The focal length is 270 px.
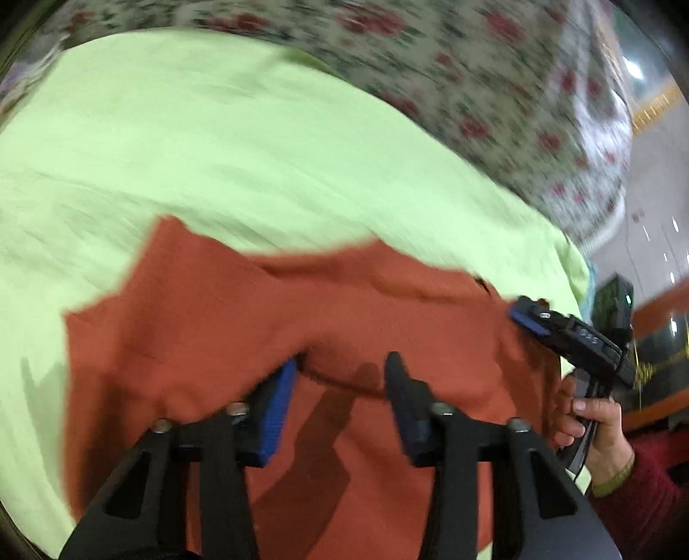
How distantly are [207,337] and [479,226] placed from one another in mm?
277

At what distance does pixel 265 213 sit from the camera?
0.451 feet

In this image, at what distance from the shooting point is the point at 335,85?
6.50 inches

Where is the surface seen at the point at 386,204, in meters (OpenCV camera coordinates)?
(0.032, -0.060, 0.184)

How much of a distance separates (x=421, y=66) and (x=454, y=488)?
0.268 meters

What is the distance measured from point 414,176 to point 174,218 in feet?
0.599

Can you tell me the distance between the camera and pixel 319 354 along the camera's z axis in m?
0.133

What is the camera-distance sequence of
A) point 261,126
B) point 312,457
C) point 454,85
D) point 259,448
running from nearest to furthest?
1. point 259,448
2. point 312,457
3. point 261,126
4. point 454,85

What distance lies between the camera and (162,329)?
0.097 metres

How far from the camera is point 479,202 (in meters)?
0.266

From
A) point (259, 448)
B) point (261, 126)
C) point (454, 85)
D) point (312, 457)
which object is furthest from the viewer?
point (454, 85)

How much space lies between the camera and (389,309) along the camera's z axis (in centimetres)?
16.6

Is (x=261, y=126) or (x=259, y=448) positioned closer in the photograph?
(x=259, y=448)

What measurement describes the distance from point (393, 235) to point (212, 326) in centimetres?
13.2

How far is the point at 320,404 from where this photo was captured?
0.133 meters

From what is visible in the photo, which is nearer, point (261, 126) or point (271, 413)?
point (271, 413)

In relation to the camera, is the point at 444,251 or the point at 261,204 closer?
the point at 261,204

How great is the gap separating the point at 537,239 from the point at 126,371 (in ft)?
1.643

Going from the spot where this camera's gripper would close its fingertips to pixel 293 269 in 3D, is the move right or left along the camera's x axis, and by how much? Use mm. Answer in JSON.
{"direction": "left", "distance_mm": 26}

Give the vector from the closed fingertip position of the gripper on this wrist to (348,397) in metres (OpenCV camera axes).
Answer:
(0.004, 0.027, 0.008)

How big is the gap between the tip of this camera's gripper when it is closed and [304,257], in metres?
0.056

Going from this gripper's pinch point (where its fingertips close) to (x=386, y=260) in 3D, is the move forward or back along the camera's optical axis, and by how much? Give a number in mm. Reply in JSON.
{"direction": "forward", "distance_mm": 43}

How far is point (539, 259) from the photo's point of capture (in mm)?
346

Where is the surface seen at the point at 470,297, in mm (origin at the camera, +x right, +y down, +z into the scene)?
(112, 9, 213)

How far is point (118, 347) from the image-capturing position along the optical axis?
80 mm

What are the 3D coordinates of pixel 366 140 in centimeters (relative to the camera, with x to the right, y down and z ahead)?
(1.9, -11.1, 17.8)

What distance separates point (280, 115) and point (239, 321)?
0.437ft
